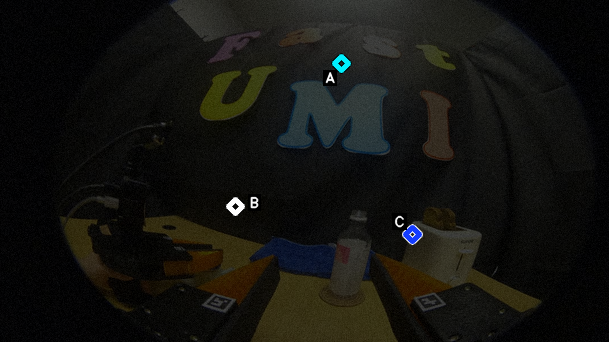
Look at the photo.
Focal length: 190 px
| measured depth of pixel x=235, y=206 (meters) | 0.574 |
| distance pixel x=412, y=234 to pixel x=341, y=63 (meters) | 0.736 |
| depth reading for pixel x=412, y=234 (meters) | 0.395 |
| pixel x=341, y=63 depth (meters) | 0.596 |
